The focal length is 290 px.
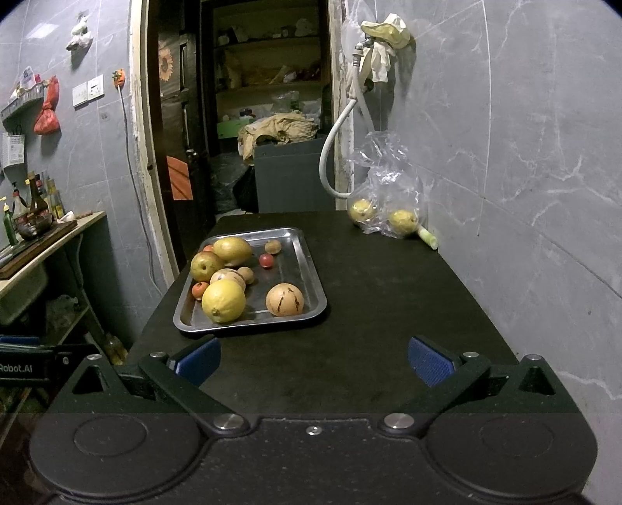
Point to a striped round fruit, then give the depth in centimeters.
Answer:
(284, 299), 35.1 centimeters

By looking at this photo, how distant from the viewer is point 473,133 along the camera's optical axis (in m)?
0.345

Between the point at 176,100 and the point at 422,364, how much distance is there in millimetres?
1915

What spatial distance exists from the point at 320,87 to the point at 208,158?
99.4 centimetres

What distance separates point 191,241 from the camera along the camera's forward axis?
187.9 centimetres

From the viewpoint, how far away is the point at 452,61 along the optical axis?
346 millimetres

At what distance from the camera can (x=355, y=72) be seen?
2.132ft

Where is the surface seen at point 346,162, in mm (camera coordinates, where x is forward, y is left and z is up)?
(933, -106, 346)

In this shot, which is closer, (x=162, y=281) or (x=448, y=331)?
(x=448, y=331)

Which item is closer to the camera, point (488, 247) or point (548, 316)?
point (548, 316)

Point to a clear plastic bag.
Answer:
(388, 202)

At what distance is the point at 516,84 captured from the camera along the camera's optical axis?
22.2 centimetres

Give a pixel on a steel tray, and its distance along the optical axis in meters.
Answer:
[303, 267], 0.474 meters

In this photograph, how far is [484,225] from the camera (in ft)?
1.162

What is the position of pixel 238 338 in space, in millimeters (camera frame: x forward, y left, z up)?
(338, 94, -91)

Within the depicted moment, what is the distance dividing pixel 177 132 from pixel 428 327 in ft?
5.945

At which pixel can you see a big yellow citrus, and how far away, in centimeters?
(223, 301), 33.2 centimeters

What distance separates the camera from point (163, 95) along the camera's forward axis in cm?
142.5

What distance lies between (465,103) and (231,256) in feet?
1.482

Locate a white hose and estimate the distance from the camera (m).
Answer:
(323, 164), 0.804 m

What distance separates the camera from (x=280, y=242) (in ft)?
1.896

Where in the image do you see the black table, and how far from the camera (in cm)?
(388, 310), 37.5 cm

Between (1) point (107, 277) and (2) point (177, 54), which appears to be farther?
(2) point (177, 54)
